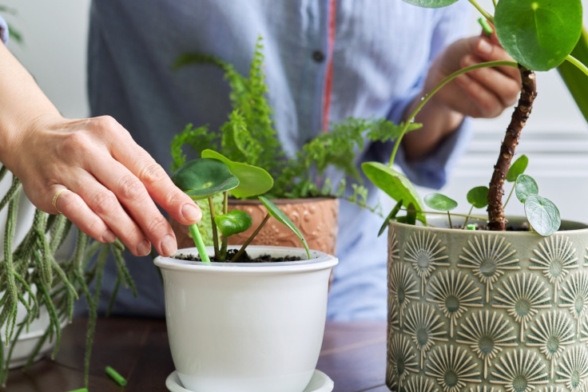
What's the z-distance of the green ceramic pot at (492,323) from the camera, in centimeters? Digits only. 64.2
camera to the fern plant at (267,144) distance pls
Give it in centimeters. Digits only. 85.3
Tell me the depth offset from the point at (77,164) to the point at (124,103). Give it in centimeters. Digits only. 53.0
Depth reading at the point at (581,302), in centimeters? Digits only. 65.1
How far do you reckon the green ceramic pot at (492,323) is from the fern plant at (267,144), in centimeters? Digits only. 30.3
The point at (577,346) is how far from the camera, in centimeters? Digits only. 65.5
